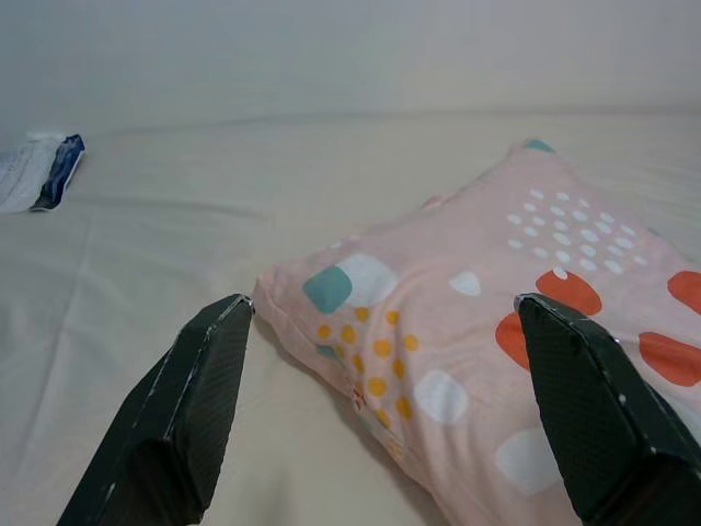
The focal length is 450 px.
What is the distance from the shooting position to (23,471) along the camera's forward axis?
0.386 meters

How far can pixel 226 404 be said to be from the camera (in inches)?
3.55

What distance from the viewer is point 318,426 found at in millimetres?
389

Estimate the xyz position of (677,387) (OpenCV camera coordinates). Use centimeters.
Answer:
(21.1, 8.1, 29.0)

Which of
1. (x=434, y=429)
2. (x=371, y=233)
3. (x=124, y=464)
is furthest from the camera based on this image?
(x=371, y=233)

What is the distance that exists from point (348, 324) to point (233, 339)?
25.7cm

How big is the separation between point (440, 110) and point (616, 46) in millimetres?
341

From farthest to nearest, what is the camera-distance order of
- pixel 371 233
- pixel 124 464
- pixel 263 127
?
1. pixel 263 127
2. pixel 371 233
3. pixel 124 464

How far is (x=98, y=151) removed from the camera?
75.0 cm

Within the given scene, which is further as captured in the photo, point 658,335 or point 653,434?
point 658,335

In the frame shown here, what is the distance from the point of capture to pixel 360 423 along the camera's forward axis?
0.385m

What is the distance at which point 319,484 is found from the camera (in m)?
0.358

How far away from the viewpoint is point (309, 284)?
0.393 metres

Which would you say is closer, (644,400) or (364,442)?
(644,400)

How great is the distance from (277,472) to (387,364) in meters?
0.135

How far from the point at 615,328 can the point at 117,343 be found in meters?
0.465

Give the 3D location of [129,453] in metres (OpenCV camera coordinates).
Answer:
(-0.032, 0.027, 0.064)

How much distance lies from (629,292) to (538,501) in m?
0.176

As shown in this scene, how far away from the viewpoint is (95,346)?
0.474 metres

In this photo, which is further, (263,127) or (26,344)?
(263,127)

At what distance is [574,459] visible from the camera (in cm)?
8.3

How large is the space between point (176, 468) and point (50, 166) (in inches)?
32.09

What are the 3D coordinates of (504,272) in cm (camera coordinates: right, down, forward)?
(11.9, 0.8, 35.2)
